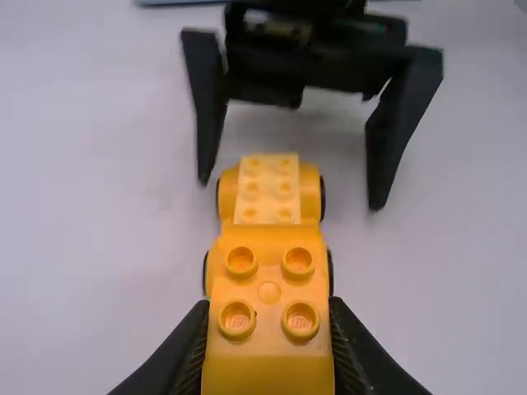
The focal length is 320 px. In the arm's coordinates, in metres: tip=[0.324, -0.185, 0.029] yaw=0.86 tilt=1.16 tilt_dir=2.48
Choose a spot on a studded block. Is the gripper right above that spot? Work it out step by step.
Studded block: pixel (269, 290)
Where the gripper would land: (272, 317)
Error right in the image ~ 0.001 m
Error up in the image ~ 0.003 m
Image right, in the arm's axes = (cos(yaw), sin(yaw)) = (cos(0.86), sin(0.86)) = (0.652, 0.758)
Image up, in the arm's axes = (-sin(yaw), cos(yaw)) = (-0.758, 0.652)
Move = error right * image right + error up * image up = 0.001 * (0.652, 0.758) + 0.003 * (-0.758, 0.652) = (-0.002, 0.003) m
Target = tip + move = (0.324, -0.185) + (-0.002, 0.003) = (0.322, -0.182) m
Distance to move = sqrt((-0.002)**2 + 0.003**2) = 0.004 m
Lined up (within 0.02 m)? 0.004 < 0.02, so yes
